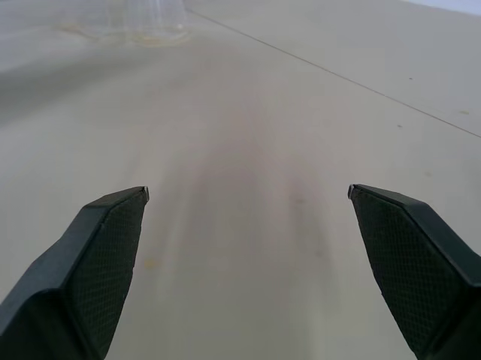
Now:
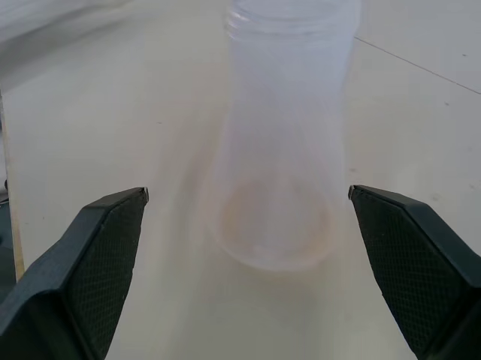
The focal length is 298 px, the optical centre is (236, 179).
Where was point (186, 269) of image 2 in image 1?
hidden
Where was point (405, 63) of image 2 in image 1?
[340, 79]
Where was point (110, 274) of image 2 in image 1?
on the gripper
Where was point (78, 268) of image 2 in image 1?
on the gripper
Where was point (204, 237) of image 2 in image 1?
hidden
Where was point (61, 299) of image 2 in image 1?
on the gripper
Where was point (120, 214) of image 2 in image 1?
on the gripper
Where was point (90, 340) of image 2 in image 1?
on the gripper
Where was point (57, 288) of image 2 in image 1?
on the gripper
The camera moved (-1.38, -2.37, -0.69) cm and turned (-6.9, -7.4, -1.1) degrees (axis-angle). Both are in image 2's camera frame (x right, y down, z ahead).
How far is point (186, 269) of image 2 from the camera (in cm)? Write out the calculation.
Same point in image 1: hidden, so can't triangulate
Depth ≈ 15.7 cm
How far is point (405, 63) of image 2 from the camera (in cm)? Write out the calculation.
Same point in image 1: (340, 79)
Lens distortion: small
With the camera's turn undone = (340, 79) rotated by (6.9, 7.4, 1.1) degrees = (395, 32)
Disparity in y = 32 − 63 = -31 px
Pixels from centre = 32 − 179 = -147 px
Depth = (focal length × move down − pixels from centre × move ahead) / disparity = (298 × (-2.37) − (-147) × (-0.69)) / (-31) = (-706.26 − 101.43) / (-31) = -807.69 / (-31) = 26.1 cm
